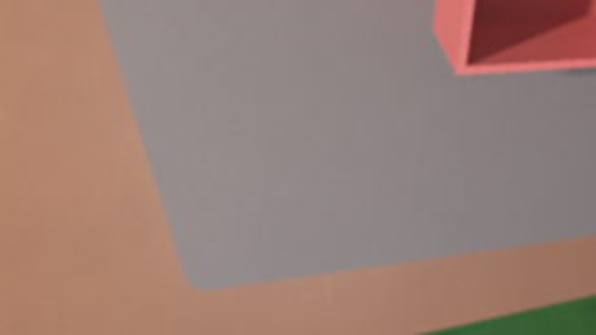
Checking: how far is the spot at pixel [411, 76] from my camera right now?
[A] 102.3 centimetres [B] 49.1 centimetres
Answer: [B]
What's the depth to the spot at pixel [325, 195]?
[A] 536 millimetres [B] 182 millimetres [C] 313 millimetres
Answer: [A]
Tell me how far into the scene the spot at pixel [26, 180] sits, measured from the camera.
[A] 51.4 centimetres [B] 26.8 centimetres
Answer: [A]
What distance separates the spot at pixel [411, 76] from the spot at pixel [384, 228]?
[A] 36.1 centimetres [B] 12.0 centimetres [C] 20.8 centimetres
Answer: [B]
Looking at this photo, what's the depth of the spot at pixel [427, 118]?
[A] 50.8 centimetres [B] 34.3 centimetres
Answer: [A]
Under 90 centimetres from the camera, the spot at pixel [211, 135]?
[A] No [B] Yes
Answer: [B]
